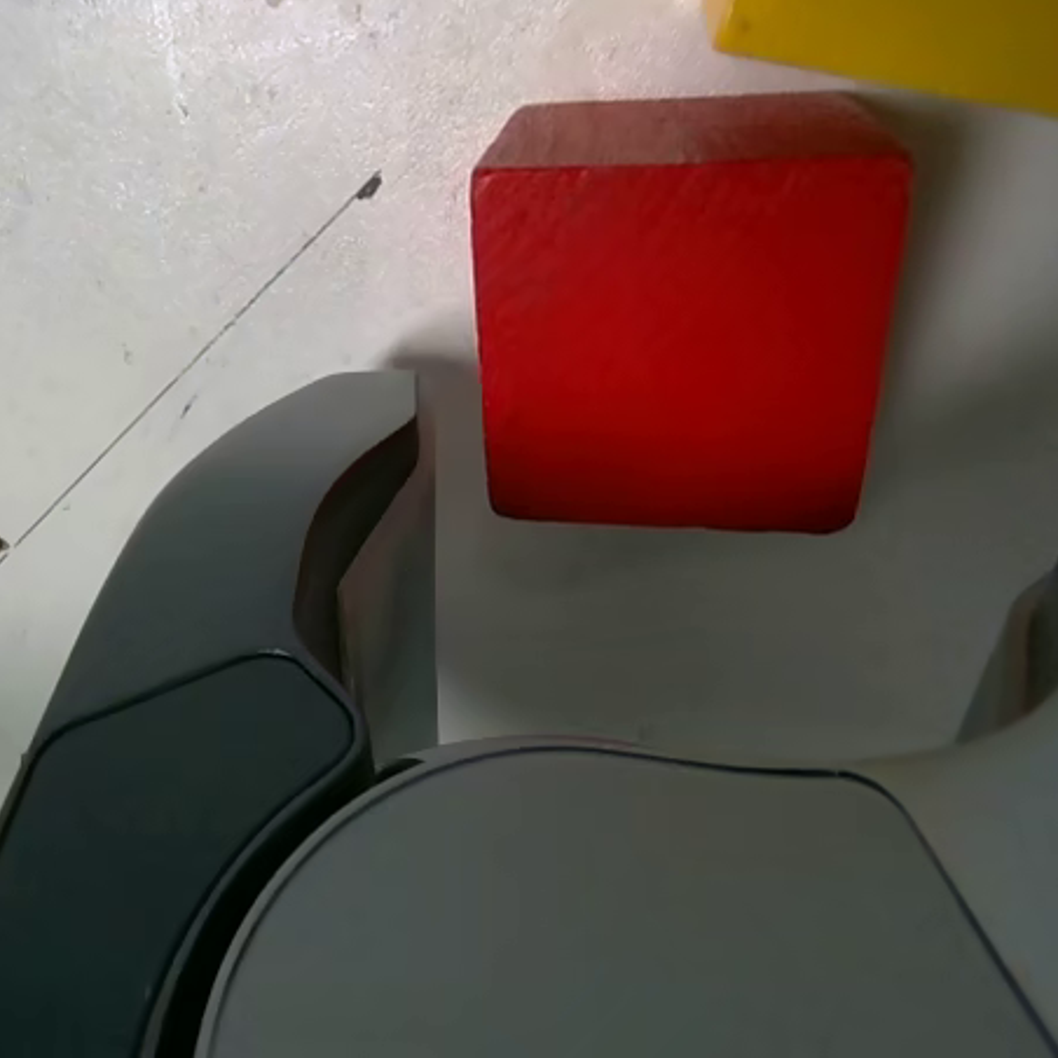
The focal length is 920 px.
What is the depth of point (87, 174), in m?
0.14
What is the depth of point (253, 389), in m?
0.15
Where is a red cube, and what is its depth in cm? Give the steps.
Location: (686, 310)
Endpoints: (476, 302), (890, 317)
Apparent size = √((890 - 476)² + (317 - 302)²) = 414 px
Actual size ≈ 4.0 cm
Distance from the camera = focal length × actual size / apparent size = 920 × 4.0 / 414 = 8.9 cm
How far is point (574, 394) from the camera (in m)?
0.10
